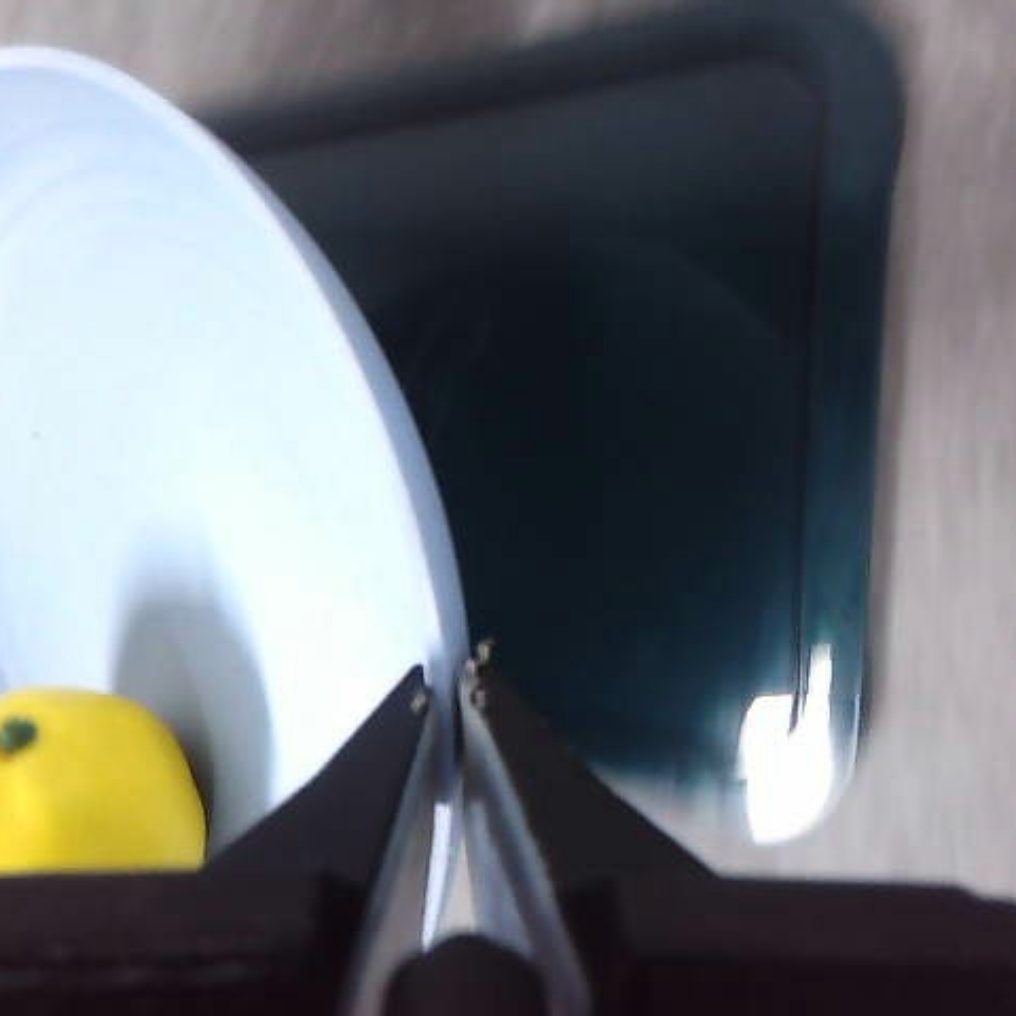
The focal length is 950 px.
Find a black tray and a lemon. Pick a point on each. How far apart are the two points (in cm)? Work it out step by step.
Black tray: at (606, 242), depth: about 21.3 cm
Lemon: at (45, 777), depth: about 18.3 cm
Difference across the image: about 15.7 cm
Depth difference = 21.3 - 18.3 = 3.0 cm
Total distance = sqrt(difference across the image^2 + depth difference^2) = sqrt(15.7^2 + 3.0^2) = 16.0 cm
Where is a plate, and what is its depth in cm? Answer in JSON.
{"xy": [140, 477], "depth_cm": 20.2}
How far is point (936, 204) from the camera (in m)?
0.180
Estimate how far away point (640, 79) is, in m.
0.205
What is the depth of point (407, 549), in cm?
12.1
